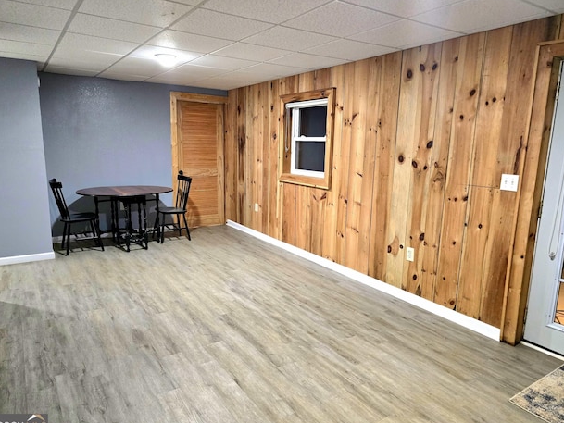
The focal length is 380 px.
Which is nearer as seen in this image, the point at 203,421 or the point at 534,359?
the point at 203,421

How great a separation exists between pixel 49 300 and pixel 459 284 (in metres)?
3.58

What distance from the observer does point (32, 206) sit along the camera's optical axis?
4.28 m

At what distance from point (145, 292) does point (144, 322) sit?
662 millimetres

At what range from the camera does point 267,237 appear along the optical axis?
222 inches

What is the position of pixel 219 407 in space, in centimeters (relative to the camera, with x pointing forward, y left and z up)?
(206, 35, -108)

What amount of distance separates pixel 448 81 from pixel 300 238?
8.52 feet

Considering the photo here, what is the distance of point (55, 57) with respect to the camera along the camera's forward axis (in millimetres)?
3919

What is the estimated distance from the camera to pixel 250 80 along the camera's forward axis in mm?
5253

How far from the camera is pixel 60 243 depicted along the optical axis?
5.17 m

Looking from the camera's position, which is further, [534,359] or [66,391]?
[534,359]

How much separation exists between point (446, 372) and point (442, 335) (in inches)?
20.7

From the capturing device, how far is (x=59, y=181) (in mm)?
5144

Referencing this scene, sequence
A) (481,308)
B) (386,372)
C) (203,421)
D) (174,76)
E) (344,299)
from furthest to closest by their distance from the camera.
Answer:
(174,76) → (344,299) → (481,308) → (386,372) → (203,421)

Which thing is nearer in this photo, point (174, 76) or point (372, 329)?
point (372, 329)

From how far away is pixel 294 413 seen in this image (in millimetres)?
2035

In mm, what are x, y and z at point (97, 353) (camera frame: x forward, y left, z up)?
(2548, 1261, -969)

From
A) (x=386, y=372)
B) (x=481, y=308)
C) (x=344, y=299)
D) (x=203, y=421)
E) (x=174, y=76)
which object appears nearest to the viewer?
(x=203, y=421)

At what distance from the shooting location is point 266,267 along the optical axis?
4467mm

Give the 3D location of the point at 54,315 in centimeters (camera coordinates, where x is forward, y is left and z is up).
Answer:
(308, 188, -86)

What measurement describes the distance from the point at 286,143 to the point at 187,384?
11.5 ft

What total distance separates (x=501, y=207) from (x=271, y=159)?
3201 millimetres

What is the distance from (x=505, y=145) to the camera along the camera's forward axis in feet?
9.00
